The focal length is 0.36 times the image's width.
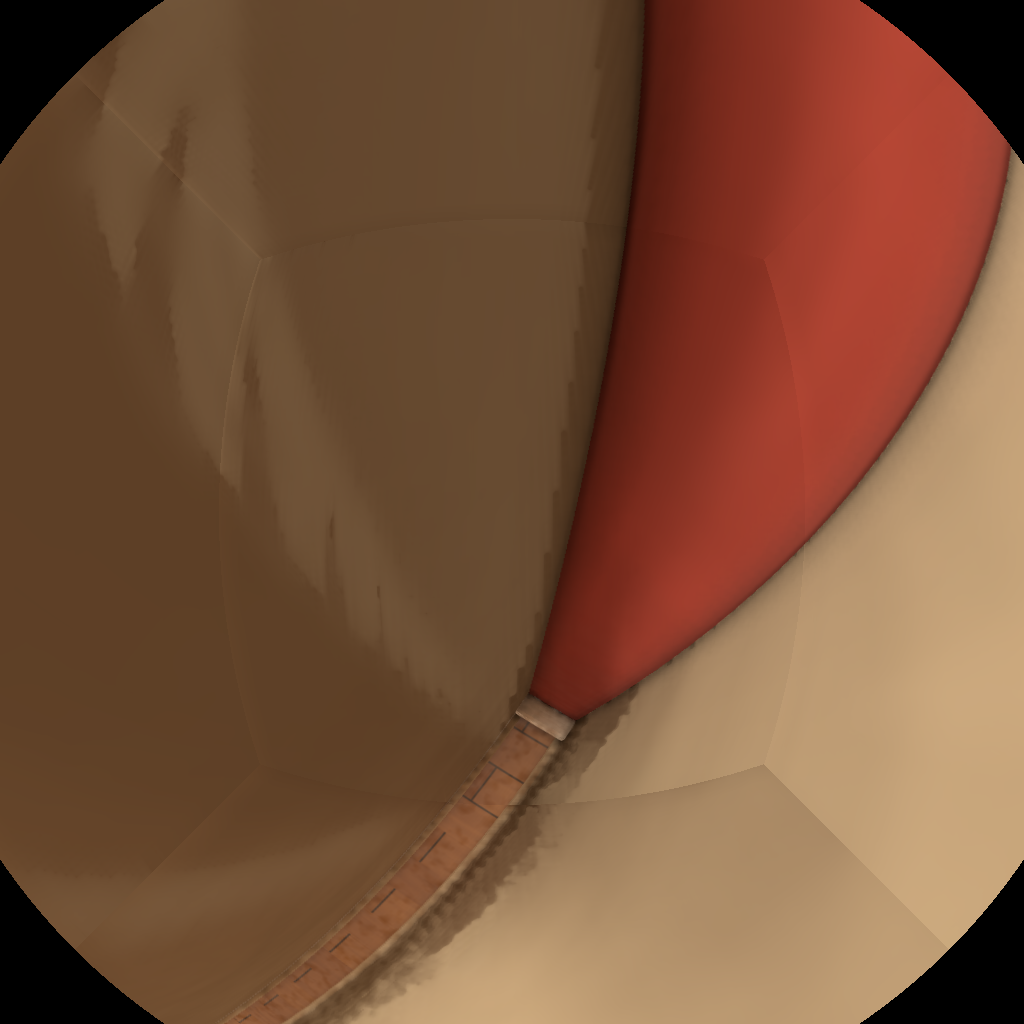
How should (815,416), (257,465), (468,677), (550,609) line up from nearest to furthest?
(257,465), (815,416), (468,677), (550,609)

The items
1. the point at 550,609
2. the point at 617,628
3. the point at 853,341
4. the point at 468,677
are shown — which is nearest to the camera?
the point at 853,341

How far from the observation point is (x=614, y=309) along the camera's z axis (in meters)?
0.179

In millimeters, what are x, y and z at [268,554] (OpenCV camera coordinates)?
(-53, 9, 69)

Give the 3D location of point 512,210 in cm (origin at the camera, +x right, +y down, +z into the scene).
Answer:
(0.0, -8.2, 7.8)

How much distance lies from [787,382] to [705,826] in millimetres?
226

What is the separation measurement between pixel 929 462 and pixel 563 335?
17.2 centimetres

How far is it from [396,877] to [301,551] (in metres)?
1.311

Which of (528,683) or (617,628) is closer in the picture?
(617,628)

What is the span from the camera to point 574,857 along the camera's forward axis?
9.01 inches

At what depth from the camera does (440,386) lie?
0.311ft

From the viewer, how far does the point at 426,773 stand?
1.111 feet

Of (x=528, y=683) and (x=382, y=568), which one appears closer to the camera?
(x=382, y=568)

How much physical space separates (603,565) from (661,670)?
0.191 metres

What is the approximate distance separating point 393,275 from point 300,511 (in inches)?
2.12

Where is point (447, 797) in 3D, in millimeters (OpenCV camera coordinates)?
(-164, 727, 746)

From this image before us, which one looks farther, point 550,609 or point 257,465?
point 550,609

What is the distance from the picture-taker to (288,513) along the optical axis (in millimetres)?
70

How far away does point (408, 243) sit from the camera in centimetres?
6.1

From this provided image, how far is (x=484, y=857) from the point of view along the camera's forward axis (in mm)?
628

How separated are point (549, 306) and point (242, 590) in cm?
13.0

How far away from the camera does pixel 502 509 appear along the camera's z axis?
17.4 cm

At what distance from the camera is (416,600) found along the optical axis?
0.140m
